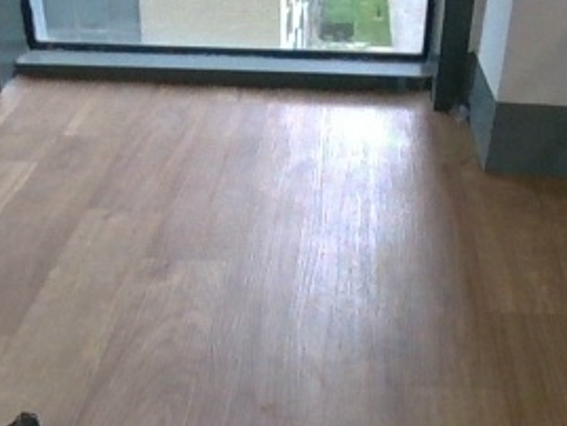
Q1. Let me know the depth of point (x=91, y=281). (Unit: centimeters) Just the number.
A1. 103.3

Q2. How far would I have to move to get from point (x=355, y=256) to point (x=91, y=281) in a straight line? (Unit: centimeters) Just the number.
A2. 33.1

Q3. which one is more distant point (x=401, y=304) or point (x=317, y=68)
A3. point (x=317, y=68)

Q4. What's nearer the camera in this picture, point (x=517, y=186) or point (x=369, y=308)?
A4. point (x=369, y=308)

